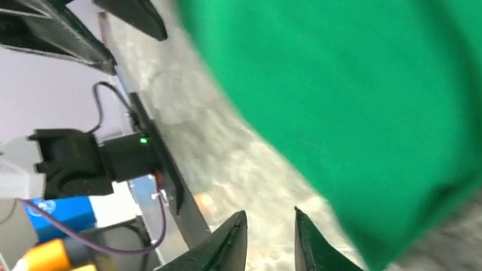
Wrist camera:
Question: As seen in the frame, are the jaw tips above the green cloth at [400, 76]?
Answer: no

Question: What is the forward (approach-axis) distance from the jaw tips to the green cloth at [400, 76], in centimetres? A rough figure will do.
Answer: 2

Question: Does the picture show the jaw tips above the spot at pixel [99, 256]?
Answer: yes

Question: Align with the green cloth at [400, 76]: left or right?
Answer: right

